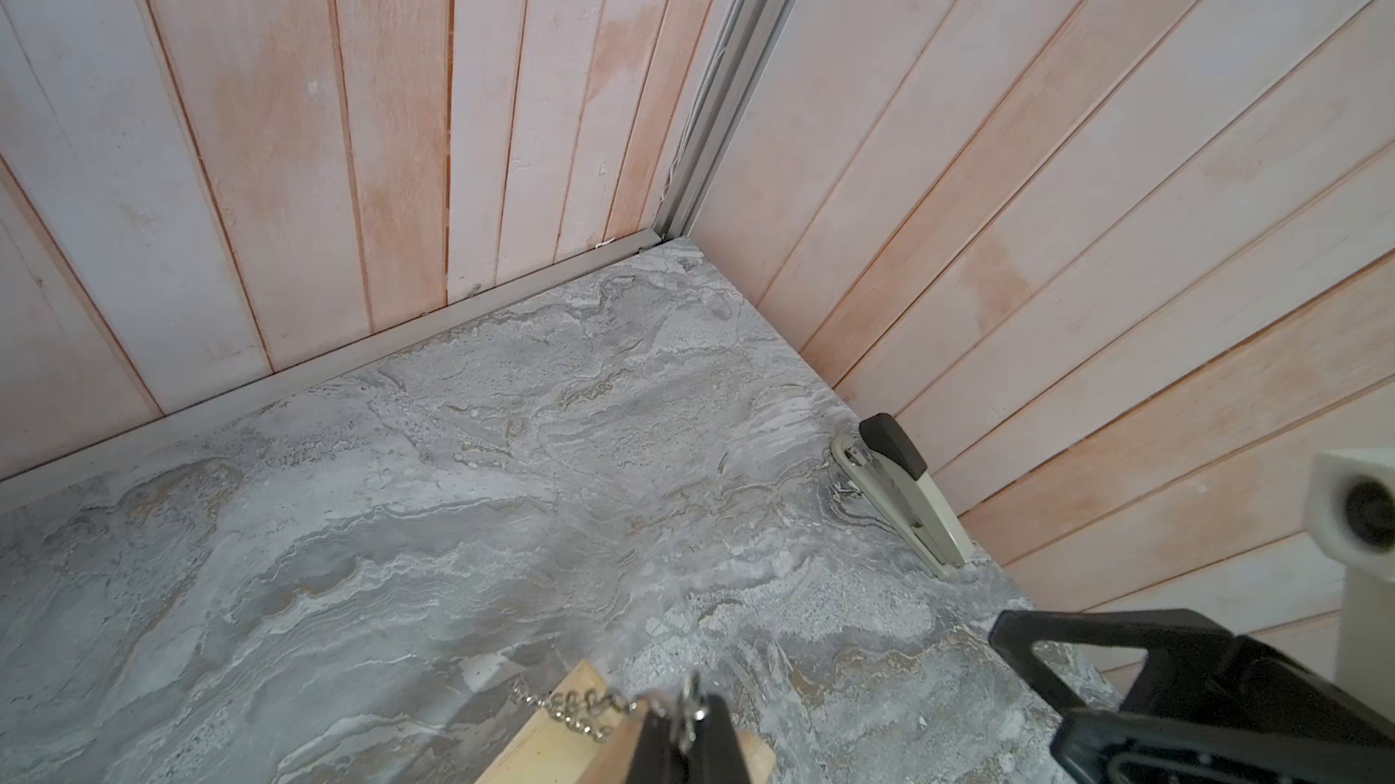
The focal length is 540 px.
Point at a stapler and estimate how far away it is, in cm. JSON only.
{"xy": [878, 456], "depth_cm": 49.4}
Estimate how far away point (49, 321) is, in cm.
25.2
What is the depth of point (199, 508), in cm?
30.4
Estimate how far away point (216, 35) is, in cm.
22.9
